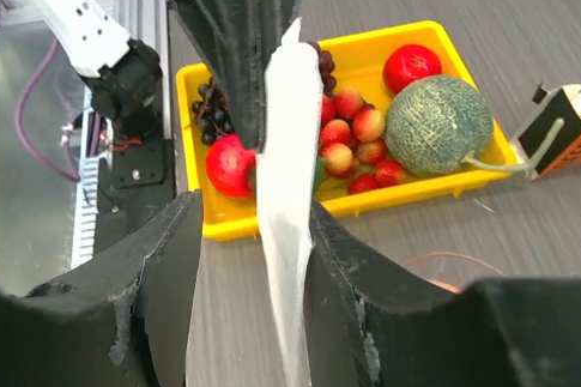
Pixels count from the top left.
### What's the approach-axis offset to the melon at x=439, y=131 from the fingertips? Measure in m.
0.25 m

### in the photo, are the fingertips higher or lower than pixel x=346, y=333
higher

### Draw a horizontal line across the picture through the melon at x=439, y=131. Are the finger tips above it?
no

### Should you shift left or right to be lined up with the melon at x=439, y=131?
right

